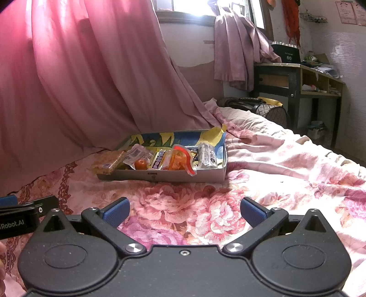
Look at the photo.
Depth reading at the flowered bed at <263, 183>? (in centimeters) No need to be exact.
Estimated at 37 cm.
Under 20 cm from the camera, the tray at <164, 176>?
no
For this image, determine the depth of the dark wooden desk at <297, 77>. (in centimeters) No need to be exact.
The depth is 64 cm.
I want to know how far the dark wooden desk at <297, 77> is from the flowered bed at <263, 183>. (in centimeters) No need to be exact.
I'd say 65 cm.
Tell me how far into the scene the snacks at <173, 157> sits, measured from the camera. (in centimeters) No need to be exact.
Its depth is about 37 cm.
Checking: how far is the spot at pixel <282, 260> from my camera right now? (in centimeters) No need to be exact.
I'd estimate 4 cm.
